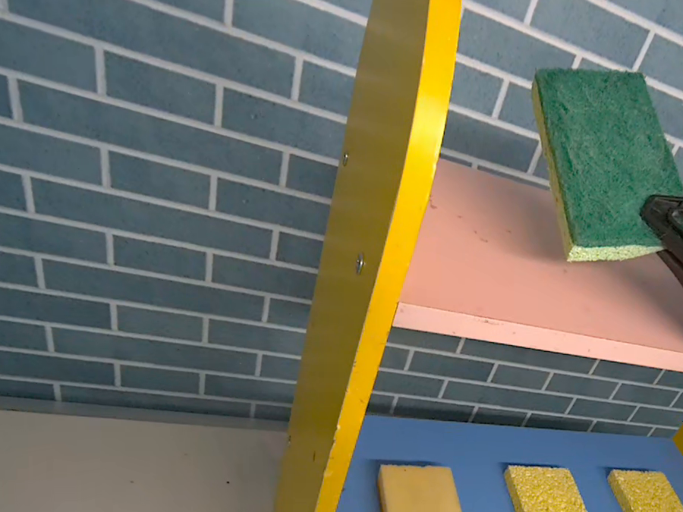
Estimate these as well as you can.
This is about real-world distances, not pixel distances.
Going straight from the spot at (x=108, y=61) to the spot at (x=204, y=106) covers 7 cm.
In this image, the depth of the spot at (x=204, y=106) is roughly 53 cm.
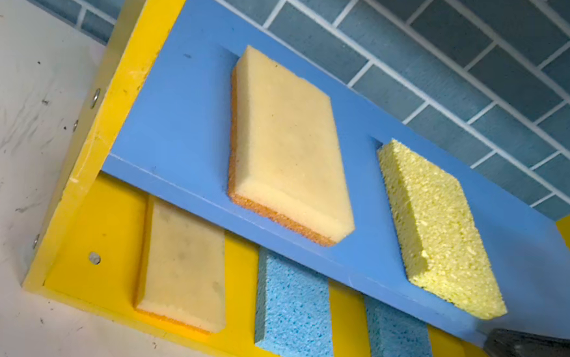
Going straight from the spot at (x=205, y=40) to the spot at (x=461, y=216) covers 23 cm.
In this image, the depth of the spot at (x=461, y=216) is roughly 37 cm.
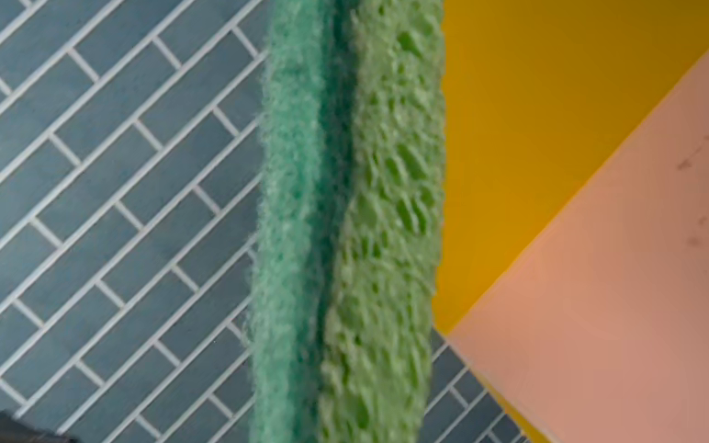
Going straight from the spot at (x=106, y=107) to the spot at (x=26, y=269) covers 16 cm.
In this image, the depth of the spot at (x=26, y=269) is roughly 57 cm.
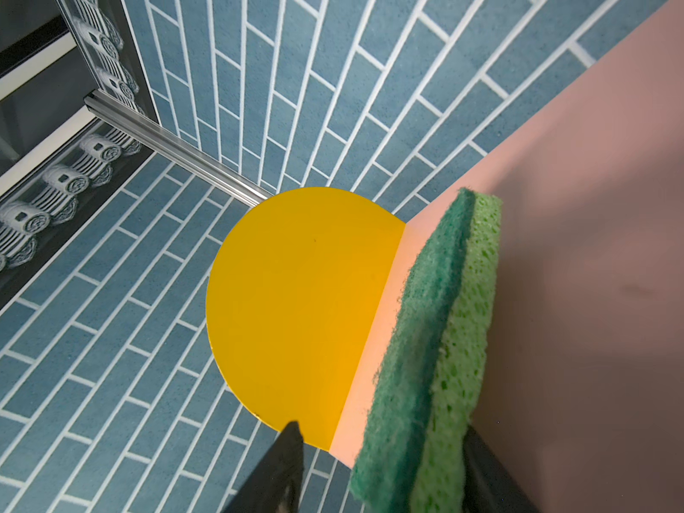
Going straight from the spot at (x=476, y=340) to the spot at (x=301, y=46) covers 37 cm.
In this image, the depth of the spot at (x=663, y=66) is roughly 10 cm.
